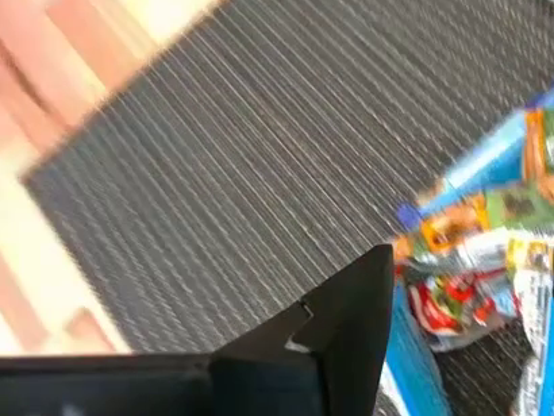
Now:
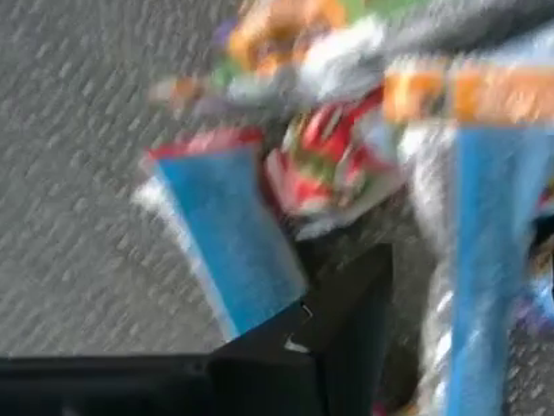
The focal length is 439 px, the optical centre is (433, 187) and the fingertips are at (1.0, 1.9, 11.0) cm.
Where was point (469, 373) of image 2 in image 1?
out of view
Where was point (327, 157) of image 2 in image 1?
[457, 302]
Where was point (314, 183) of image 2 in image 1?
[446, 315]
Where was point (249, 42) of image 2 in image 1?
[434, 231]
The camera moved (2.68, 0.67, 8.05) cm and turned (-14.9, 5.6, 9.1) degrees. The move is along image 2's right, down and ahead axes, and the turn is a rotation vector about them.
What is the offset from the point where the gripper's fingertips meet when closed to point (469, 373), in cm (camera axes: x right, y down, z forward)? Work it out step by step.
Same point in image 1: out of view, so can't triangulate
Depth ≈ 11.1 cm
Right of the camera = (x - centre x) · depth / focal length = (469 - 433) · 11.1 / 439 = 0.9 cm
Down from the camera = (y - centre y) · depth / focal length = (373 - 187) · 11.1 / 439 = 4.7 cm
From the fingertips = (right, down, depth) - fingertips = (0.9, 4.7, 11.1) - (1.0, 1.9, 11.0) = (-0.1, 2.8, 0.1) cm
Between the fingers? no
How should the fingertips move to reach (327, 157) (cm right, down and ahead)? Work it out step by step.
Same point in image 1: (457, 302)
Lens distortion: small
Corrected for the turn = (457, 302) rotated by (14.9, -5.6, -9.1) degrees = (422, 184)
Shift in x = 422 - 327 = 95 px
Pixels from centre = 422 - 433 = -11 px
Depth = (focal length · move right - pixels from centre · move ahead) / shift = (439 · 2.68 - (-11) · 8.05) / 95 = (1176.52 - (-88.55)) / 95 = 1265.07 / 95 = 13.3 cm
Right of the camera = (x - centre x) · depth / focal length = (327 - 433) · 13.3 / 439 = -3.2 cm
Down from the camera = (y - centre y) · depth / focal length = (157 - 187) · 13.3 / 439 = -0.9 cm
From the fingertips = (right, down, depth) - fingertips = (-3.2, -0.9, 13.3) - (1.0, 1.9, 11.0) = (-4.2, -2.8, 2.3) cm
Between the fingers? no
